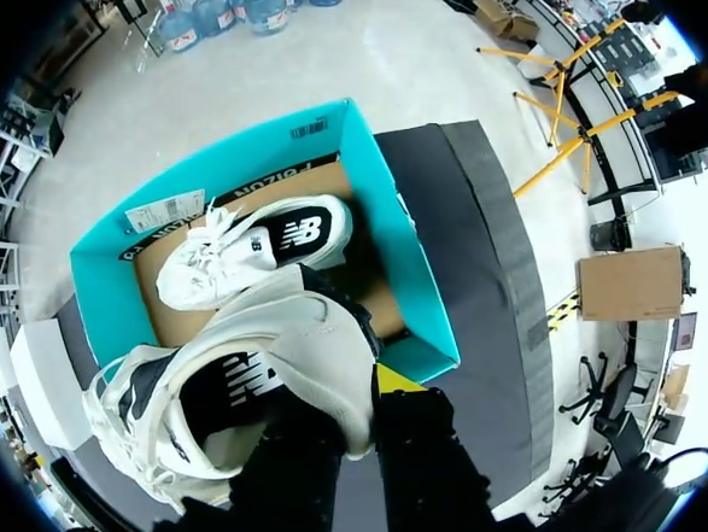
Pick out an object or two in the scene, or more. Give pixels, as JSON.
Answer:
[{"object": "raised shoe", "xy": [239, 373]}]

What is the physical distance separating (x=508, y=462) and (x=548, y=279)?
4.176 feet

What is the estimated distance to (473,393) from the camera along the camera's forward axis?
14.90 inches

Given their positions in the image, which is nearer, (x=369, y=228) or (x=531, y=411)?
(x=369, y=228)

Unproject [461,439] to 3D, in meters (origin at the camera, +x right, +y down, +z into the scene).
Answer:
(0.207, 0.336, 0.374)

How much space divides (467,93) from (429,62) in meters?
0.34

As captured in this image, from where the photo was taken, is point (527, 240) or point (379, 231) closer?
point (379, 231)

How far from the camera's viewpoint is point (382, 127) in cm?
117.7

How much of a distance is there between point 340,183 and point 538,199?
1515 millimetres

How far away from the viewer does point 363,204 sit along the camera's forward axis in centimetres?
32.6

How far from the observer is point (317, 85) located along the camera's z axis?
1153mm

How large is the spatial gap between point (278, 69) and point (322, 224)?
1.47m

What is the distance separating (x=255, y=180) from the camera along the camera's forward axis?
0.31 meters

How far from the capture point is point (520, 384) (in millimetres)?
391

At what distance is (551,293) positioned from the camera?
125.4 cm

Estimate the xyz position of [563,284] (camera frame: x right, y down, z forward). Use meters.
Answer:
(1.404, 0.110, 1.268)

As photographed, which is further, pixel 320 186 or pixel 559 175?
pixel 559 175

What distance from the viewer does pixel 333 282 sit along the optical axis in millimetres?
349
